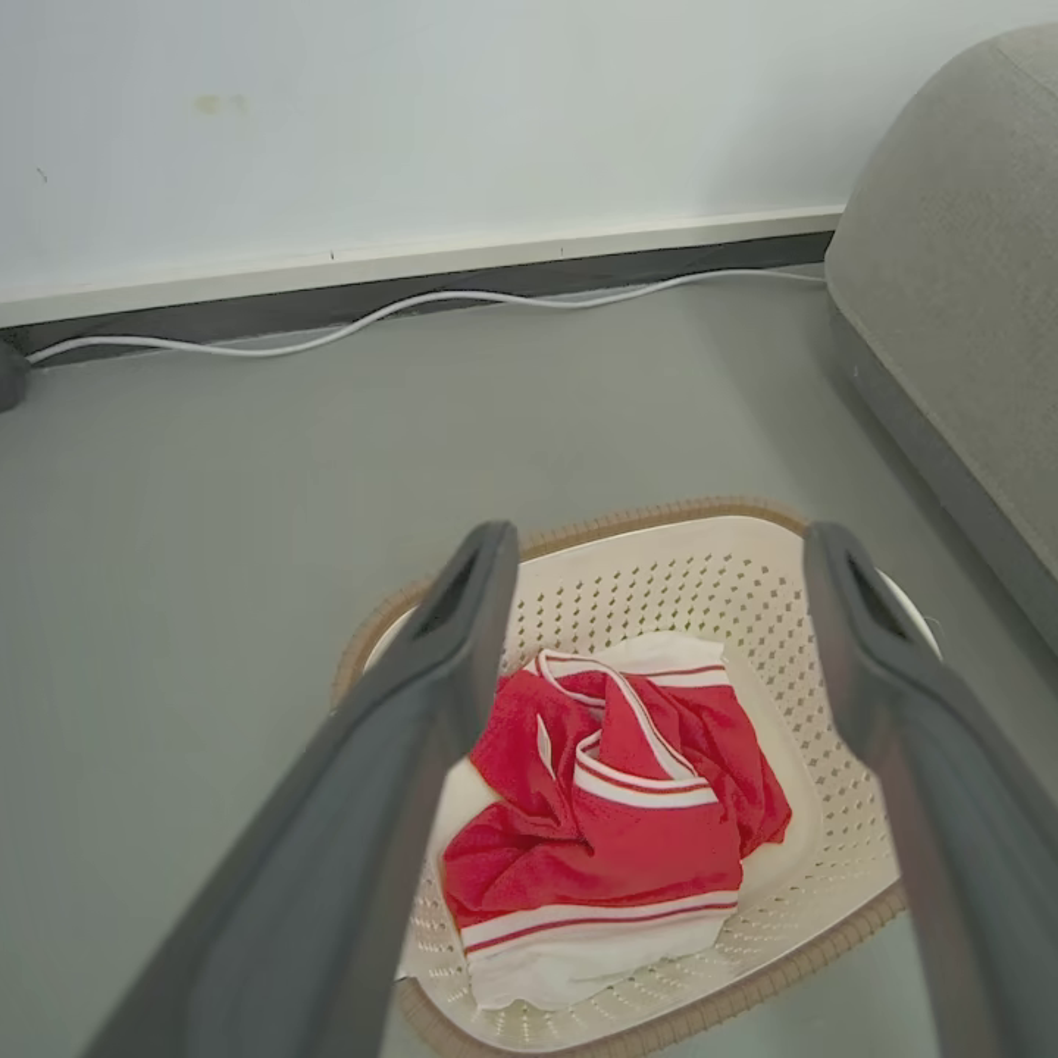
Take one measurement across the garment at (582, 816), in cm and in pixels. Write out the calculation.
True size ≈ 18.6 cm
Opposite edges: (443, 875), (757, 744)
Size in the image = √((757 - 443)² + (875 - 744)²) = 340 px
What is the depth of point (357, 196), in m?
0.525
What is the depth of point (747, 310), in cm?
69.4
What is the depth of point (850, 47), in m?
0.584
